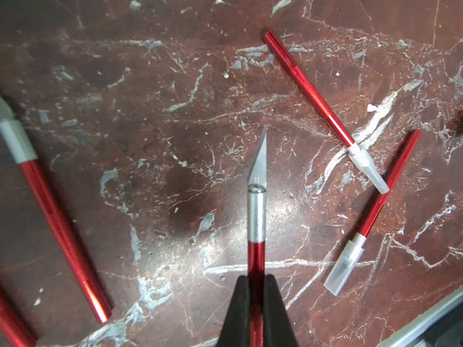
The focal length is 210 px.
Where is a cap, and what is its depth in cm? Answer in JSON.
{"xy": [360, 157], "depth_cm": 15.9}
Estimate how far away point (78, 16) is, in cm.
11.3
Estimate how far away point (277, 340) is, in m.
0.061
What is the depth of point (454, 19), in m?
0.183
